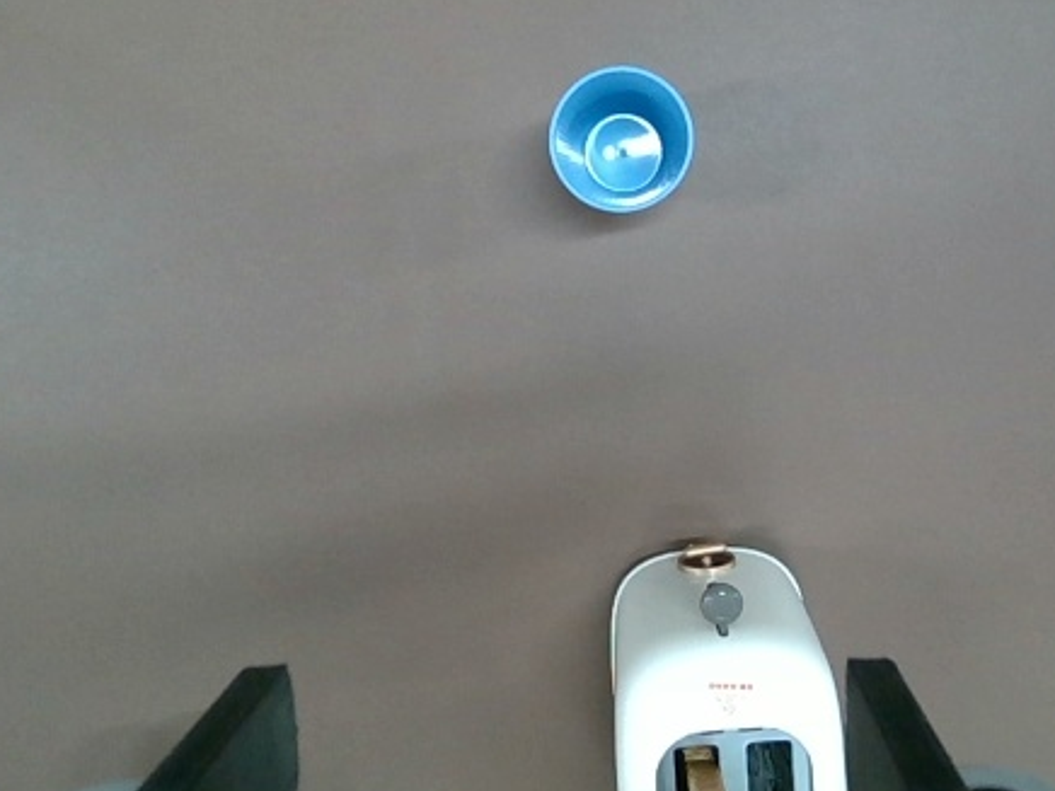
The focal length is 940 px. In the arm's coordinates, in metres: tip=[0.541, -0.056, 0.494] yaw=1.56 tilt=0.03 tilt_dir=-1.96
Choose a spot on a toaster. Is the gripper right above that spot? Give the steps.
Toaster: pixel (717, 724)
Where the gripper would land: (633, 349)
Offset right in the picture ≈ 0.047 m
Offset up in the picture ≈ -0.190 m
Picture right, in the arm's axes = (cos(yaw), sin(yaw)) = (cos(1.56), sin(1.56)) = (0.011, 1.000)
Picture up, in the arm's axes = (-sin(yaw), cos(yaw)) = (-1.000, 0.011)
Move = offset right * picture right + offset up * picture up = 0.047 * (0.011, 1.000) + (-0.190) * (-1.000, 0.011) = (0.191, 0.045) m
New position = tip + move = (0.541, -0.056) + (0.191, 0.045) = (0.732, -0.011) m
Distance to move = sqrt(0.191^2 + 0.045^2) = 0.196 m
Lined up (within 0.02 m)? 0.196 >= 0.02, so no
